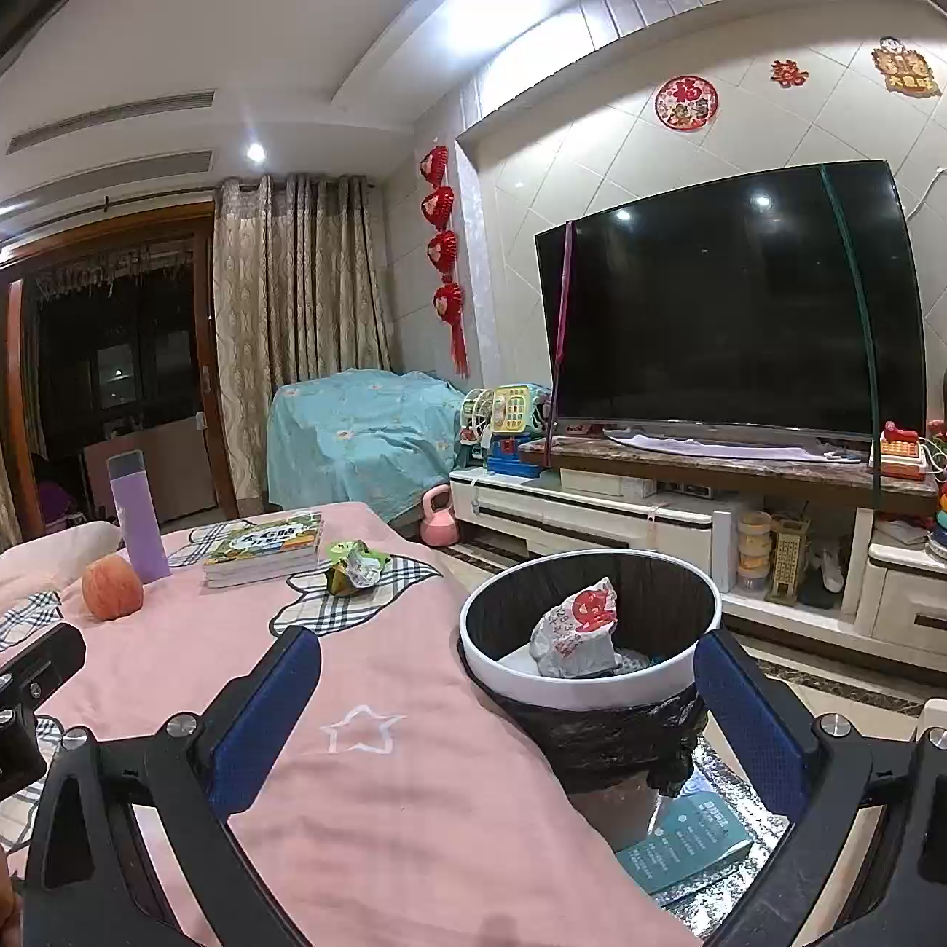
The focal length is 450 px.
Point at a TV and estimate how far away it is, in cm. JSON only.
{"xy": [727, 307], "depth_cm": 101.1}
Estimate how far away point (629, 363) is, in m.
1.307
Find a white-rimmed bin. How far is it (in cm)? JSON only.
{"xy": [588, 695], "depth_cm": 23.8}
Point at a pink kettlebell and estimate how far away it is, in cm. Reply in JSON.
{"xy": [437, 516], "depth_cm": 191.1}
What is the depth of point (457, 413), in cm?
191.1
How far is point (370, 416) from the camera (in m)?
1.941
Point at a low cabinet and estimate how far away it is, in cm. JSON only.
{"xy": [640, 510], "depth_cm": 117.1}
